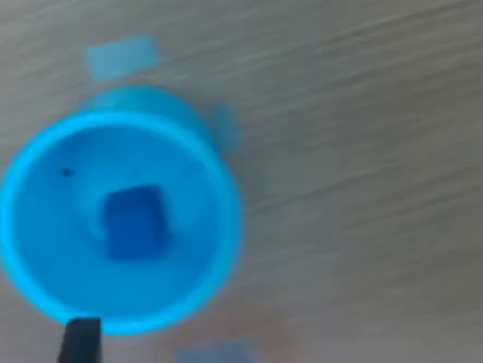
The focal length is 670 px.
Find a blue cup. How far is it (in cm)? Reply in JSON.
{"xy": [53, 166], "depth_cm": 32.1}
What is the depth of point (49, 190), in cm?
31.9
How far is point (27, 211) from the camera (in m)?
0.294
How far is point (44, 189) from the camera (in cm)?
31.3
